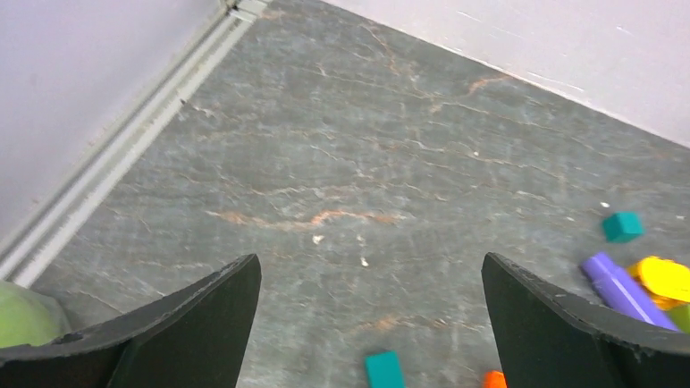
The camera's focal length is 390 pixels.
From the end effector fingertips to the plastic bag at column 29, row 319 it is 23 cm.
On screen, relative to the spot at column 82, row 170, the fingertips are lower.
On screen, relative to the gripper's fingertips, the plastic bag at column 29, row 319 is lower.
